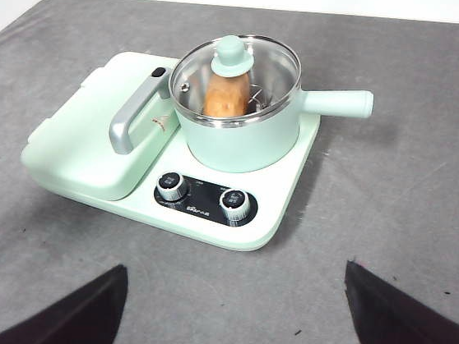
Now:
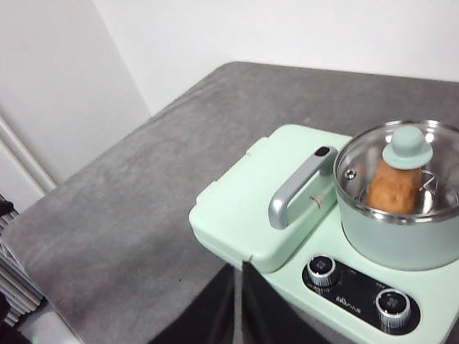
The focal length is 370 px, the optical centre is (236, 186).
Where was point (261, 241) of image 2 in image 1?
[106, 170]
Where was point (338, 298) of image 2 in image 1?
[189, 207]
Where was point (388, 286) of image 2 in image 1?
[230, 188]
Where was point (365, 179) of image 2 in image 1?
[203, 96]
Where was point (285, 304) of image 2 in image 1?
on the gripper
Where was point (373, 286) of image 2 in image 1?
[217, 190]
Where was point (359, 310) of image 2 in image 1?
[207, 213]
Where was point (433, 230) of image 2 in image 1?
[261, 128]
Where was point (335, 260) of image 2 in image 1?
[182, 175]
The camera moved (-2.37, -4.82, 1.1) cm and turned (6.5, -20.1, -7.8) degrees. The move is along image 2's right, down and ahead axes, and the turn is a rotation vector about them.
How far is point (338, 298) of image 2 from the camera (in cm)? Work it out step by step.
In image 1: (189, 207)
Lens distortion: small
Corrected for the turn = (189, 207) rotated by (-6.5, 20.1, 7.8) degrees = (315, 253)
Parallax in y = 253 − 298 = -45 px
Pixels from centre = 253 − 186 = 67 px
Depth = (focal length × move down − pixels from centre × move ahead) ÷ parallax = (370 × (-4.82) − 67 × 1.1) ÷ (-45) = (-1783.4 − 73.7) ÷ (-45) = -1857.1 ÷ (-45) = 41.3 cm
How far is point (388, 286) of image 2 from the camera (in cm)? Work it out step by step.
In image 1: (230, 188)
Lens distortion: small
Corrected for the turn = (230, 188) rotated by (-6.5, 20.1, 7.8) degrees = (362, 240)
Parallax in y = 240 − 286 = -46 px
Pixels from centre = 240 − 186 = 54 px
Depth = (focal length × move down − pixels from centre × move ahead) ÷ parallax = (370 × (-4.82) − 54 × 1.1) ÷ (-46) = (-1783.4 − 59.4) ÷ (-46) = -1842.8 ÷ (-46) = 40.1 cm
